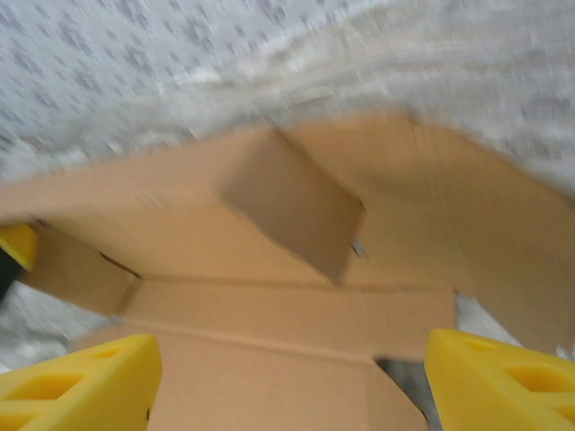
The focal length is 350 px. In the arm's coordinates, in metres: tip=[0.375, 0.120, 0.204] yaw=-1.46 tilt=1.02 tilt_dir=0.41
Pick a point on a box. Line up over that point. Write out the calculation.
Box: at (328, 217)
Spot straight below the gripper: (410, 385)
Offset right in the picture ≈ 0.005 m (measured parallel to the ground, though from here the point appears left of the landing spot)
Offset up in the picture ≈ 0.052 m
Picture right, in the arm's axes = (cos(yaw), sin(yaw)) = (cos(-1.46), sin(-1.46)) = (0.111, -0.994)
Picture up, in the arm's axes = (-sin(yaw), cos(yaw)) = (0.994, 0.111)
Move = offset right × picture right + offset up × picture up = 0.005 × (0.111, -0.994) + 0.052 × (0.994, 0.111) = (0.052, 0.001) m
New position = tip + move = (0.375, 0.120) + (0.052, 0.001) = (0.427, 0.121) m
Distance to move = √(0.052² + 0.001²) = 0.052 m
Lined up before the move (within 0.02 m)? 0.052 ≥ 0.02, so no
